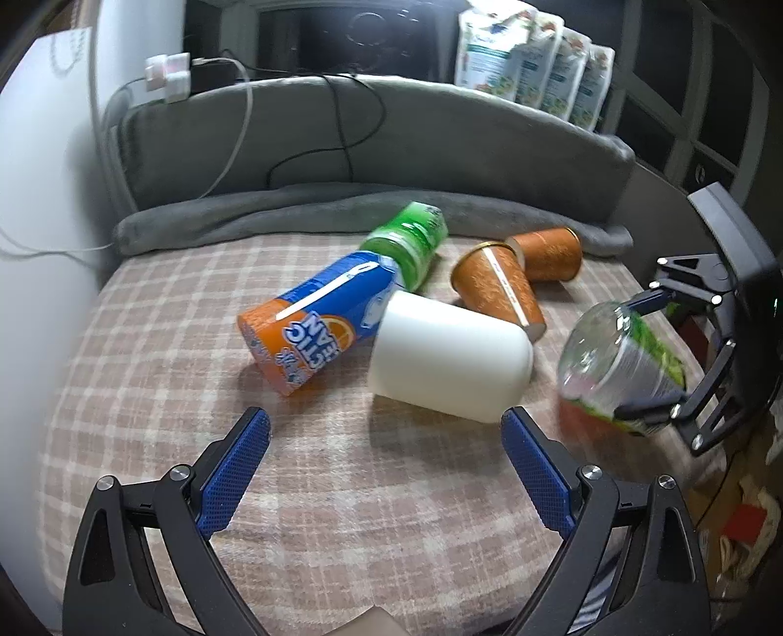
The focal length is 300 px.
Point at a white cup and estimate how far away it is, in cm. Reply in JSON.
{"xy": [439, 356], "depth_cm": 16.9}
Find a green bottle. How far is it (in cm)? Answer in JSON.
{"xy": [411, 237], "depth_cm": 25.6}
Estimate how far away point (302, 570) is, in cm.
12.7
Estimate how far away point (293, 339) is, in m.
0.177
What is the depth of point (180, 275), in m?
0.284
